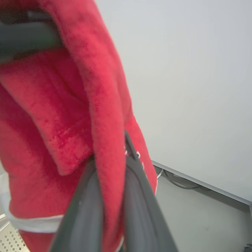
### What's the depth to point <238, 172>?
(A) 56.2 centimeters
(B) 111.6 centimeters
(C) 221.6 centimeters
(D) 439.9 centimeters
(A)

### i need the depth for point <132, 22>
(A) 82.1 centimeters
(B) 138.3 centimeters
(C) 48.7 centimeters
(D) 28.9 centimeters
(C)

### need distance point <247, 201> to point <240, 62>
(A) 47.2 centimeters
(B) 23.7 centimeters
(A)

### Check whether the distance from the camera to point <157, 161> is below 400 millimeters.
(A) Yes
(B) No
(B)

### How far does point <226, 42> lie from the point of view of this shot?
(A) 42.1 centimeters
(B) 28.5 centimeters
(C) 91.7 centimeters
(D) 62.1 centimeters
(A)

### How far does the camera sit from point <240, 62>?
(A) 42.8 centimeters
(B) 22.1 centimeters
(A)

